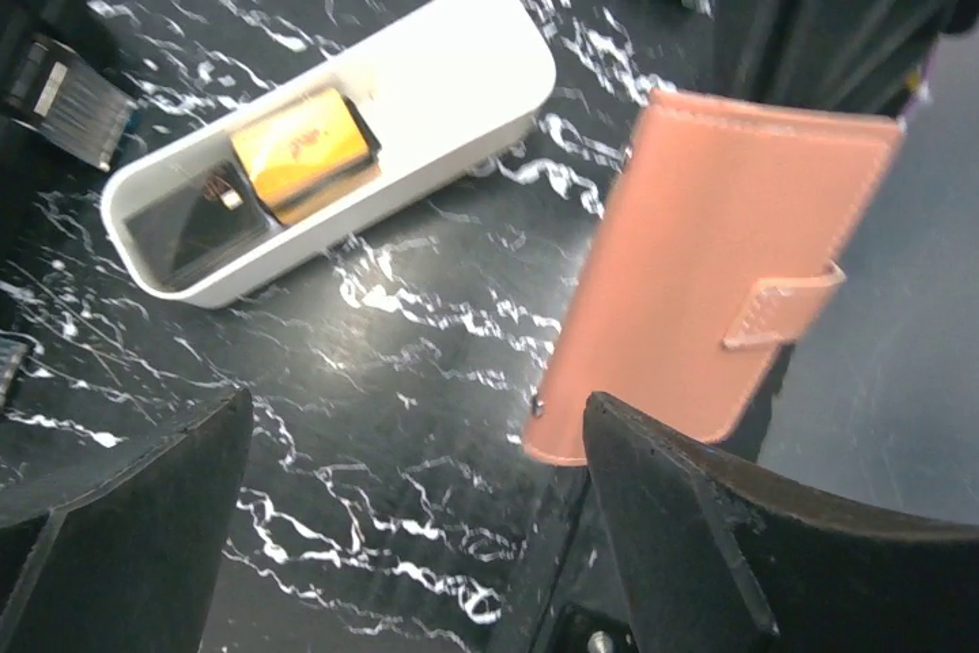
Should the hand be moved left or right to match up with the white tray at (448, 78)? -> right
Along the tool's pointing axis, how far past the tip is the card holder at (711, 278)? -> 2.1 cm
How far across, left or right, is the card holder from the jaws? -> 7.4 cm to the right
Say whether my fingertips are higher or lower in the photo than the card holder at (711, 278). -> lower
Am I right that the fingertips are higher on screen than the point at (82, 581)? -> yes
